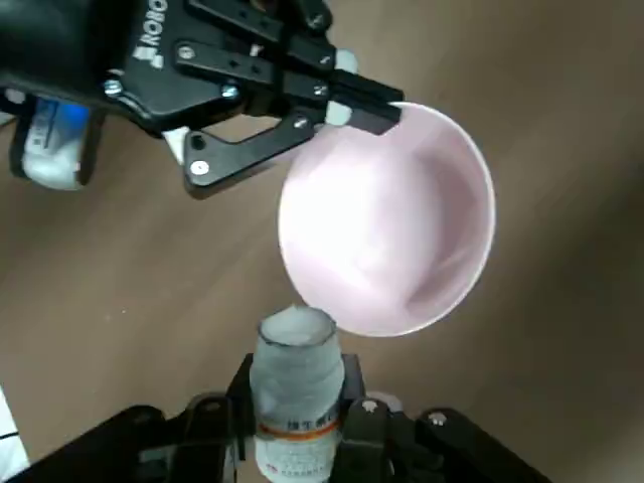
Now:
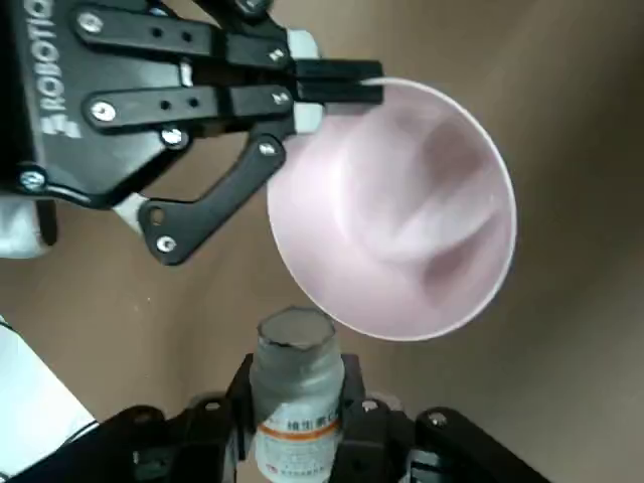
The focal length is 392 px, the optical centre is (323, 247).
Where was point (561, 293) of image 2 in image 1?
[524, 379]
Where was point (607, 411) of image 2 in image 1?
out of view
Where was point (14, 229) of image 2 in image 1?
[56, 156]
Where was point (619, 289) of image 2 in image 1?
[578, 385]
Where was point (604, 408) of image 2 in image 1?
out of view
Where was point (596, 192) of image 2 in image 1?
[564, 290]
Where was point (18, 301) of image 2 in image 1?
out of view
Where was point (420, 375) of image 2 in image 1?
hidden
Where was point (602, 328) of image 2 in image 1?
[559, 423]
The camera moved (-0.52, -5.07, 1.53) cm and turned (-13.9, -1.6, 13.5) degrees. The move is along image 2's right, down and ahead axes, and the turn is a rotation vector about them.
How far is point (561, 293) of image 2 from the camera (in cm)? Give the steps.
Match in image 1: (524, 379)
Lens distortion: small
With the camera's turn undone = (524, 379) rotated by (13.9, 1.6, -13.5) degrees = (544, 232)
Disparity in y = 232 − 293 = -61 px
Pixels from centre = 232 − 247 = -15 px
Depth = (focal length × move down − pixels from centre × move ahead) / disparity = (392 × (-5.07) − (-15) × 1.53) / (-61) = (-1987.44 − (-22.95)) / (-61) = -1964.49 / (-61) = 32.2 cm
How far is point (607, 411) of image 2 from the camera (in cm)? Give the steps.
Match in image 1: out of view, so can't triangulate
Depth by eye ≈ 31.4 cm
